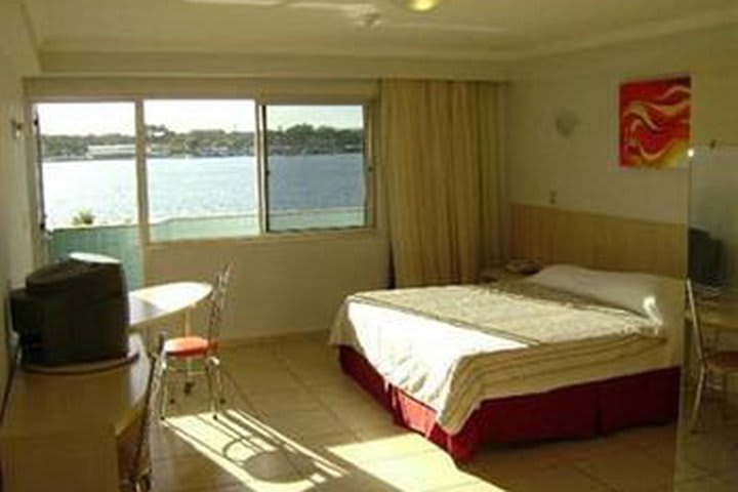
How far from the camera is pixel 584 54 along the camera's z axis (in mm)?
5609

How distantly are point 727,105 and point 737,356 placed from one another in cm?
124

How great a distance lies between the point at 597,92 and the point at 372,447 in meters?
3.08

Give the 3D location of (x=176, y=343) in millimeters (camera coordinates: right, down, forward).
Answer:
(-1108, 565, 4566)

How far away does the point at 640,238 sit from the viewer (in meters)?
5.30

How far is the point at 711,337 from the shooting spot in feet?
13.1

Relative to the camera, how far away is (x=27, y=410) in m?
2.62

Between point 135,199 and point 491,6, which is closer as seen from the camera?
point 491,6

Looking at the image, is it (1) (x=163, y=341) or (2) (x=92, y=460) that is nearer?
(2) (x=92, y=460)

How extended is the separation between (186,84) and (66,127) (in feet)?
2.98

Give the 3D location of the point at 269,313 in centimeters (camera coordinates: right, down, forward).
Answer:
(-80, 53, 630)

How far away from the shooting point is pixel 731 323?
3648 mm

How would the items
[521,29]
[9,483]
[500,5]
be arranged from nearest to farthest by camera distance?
[9,483]
[500,5]
[521,29]

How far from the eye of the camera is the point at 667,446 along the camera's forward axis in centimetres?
410

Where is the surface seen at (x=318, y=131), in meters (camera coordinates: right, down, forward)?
(-0.41, -0.92, 6.39)

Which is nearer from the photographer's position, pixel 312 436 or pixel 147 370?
pixel 147 370

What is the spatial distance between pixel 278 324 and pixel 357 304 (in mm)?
1411

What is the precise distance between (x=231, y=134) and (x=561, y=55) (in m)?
2.58

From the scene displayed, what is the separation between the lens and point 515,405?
13.1ft

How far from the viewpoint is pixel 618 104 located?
5.42 metres

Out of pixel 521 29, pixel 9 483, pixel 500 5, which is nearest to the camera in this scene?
pixel 9 483

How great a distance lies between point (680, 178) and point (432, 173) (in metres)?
2.08

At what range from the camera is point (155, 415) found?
179 inches
